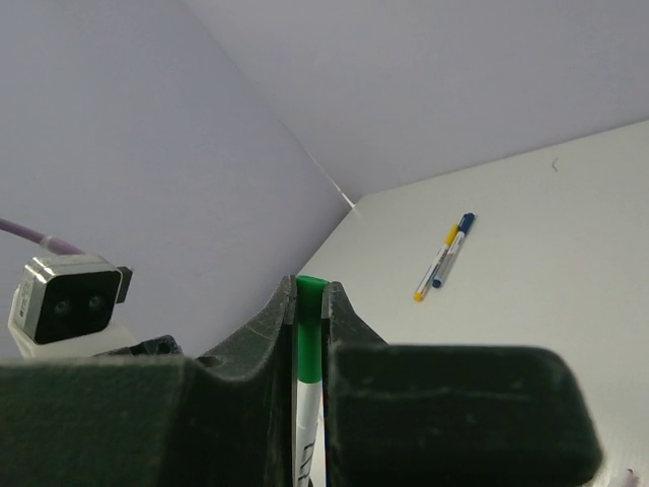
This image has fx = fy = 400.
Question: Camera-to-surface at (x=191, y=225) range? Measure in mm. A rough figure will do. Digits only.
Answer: 793

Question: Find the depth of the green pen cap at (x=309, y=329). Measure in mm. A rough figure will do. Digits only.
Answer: 141

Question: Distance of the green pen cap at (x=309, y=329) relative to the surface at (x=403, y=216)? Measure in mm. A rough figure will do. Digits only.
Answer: 620

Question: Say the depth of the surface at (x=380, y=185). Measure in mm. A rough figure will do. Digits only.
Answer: 901

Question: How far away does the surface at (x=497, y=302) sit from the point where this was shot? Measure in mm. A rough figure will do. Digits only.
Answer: 425

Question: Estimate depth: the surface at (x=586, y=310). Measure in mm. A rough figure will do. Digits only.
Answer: 349

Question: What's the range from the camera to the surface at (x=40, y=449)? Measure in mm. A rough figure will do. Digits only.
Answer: 29

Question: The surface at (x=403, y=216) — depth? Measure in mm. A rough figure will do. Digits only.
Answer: 740

